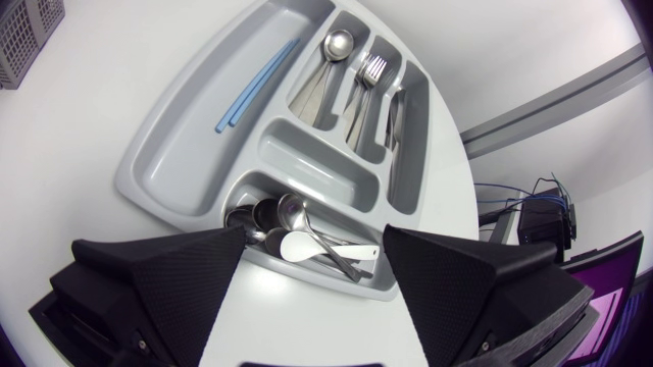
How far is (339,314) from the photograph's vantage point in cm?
21.3

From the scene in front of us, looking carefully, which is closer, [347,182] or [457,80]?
[347,182]

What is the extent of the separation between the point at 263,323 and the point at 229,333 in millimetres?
34

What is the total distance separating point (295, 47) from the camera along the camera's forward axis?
0.945 ft

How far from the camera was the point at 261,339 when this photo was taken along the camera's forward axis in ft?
0.55

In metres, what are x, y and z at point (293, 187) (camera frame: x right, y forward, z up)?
(-0.019, 0.187, -0.012)

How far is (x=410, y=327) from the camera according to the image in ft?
0.83

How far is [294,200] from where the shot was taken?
0.633ft

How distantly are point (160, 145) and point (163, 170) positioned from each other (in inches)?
0.89

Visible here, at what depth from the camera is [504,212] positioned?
0.72m

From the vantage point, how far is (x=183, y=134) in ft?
0.62

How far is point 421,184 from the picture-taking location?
0.857 feet

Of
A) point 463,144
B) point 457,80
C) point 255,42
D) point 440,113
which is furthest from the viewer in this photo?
point 457,80

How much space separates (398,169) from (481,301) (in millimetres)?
275

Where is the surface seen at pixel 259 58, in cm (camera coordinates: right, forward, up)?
(-7.1, 25.6, 13.9)

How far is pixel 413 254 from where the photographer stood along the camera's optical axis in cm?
7.8

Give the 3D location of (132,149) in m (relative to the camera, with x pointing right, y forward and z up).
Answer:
(-0.140, 0.134, 0.017)

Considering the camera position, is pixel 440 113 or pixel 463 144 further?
pixel 463 144

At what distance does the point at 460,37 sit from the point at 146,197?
27.61 inches

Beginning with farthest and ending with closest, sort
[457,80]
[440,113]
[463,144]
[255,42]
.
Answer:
[457,80]
[463,144]
[440,113]
[255,42]

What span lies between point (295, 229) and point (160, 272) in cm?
15.2

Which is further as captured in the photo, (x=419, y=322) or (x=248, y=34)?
(x=248, y=34)

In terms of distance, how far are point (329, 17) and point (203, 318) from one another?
329 millimetres
